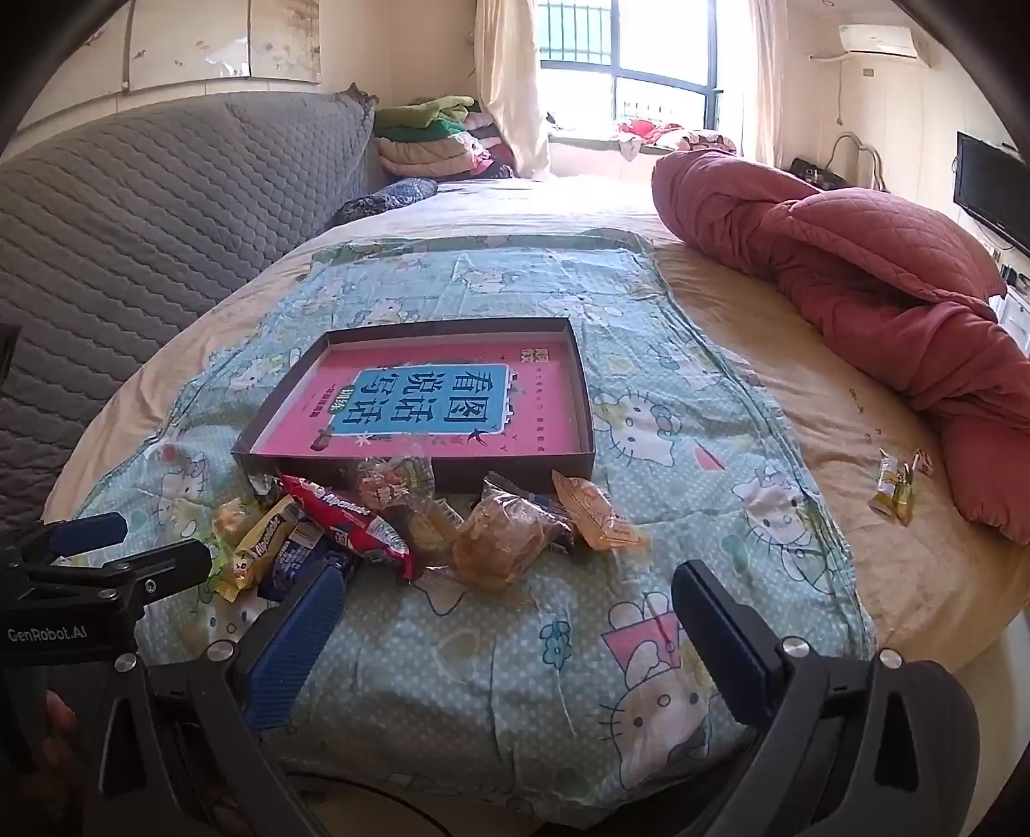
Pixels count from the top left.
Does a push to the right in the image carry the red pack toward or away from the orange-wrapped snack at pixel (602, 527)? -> toward
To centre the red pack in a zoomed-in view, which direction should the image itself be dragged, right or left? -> right
